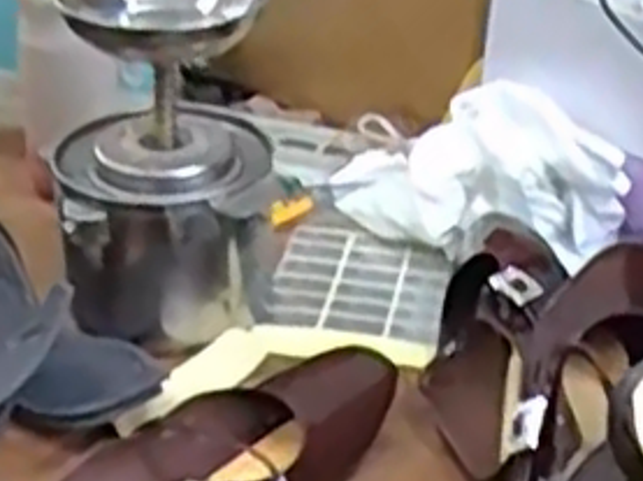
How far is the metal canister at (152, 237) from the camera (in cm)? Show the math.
Endpoints: (180, 103), (180, 352)
True size: about 15.9 cm
Apparent size = 352 - 103 = 249 px
Focal length: about 1290 px
Distance from the camera = focal length * true size / apparent size = 1290 * 15.9 / 249 = 82.4 cm
